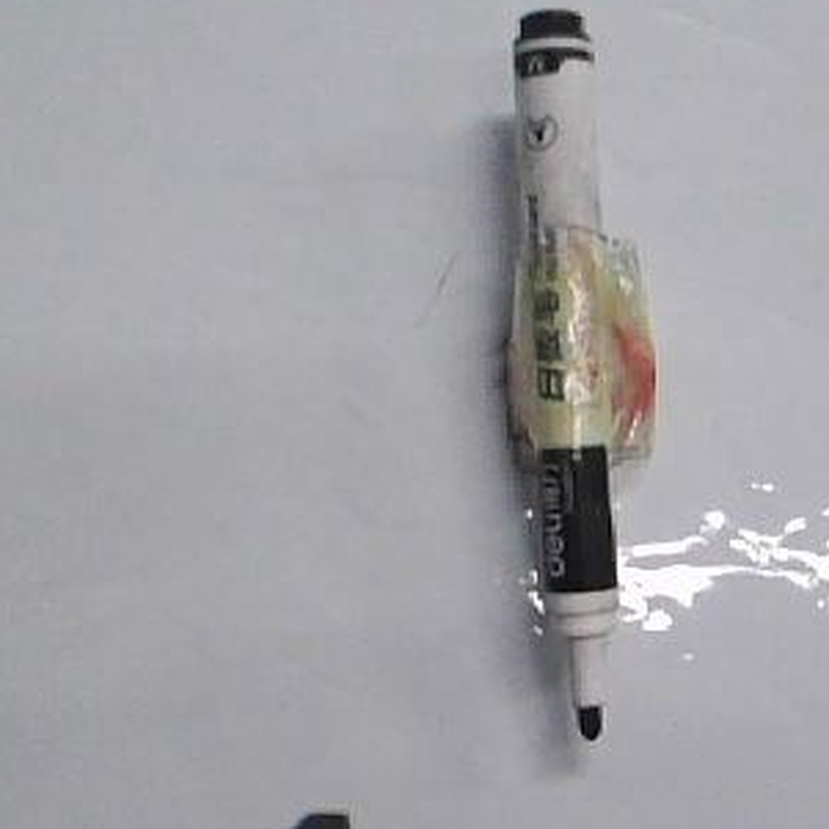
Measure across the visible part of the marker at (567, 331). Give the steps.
Actual size: about 13.8 cm
Edges: (550, 11), (589, 740)
Size in pixels = sqrt((589 - 550)^2 + (740 - 11)^2) = 730 px
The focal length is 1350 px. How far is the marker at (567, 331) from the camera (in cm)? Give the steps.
Depth = focal length * actual size / size in pixels = 1350 * 13.8 / 730 = 25.5 cm
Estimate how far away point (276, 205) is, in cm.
27.4
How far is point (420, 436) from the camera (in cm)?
27.8
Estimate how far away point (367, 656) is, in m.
0.28
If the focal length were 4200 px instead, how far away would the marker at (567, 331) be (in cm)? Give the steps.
Depth = focal length * actual size / size in pixels = 4200 * 13.8 / 730 = 79.4 cm
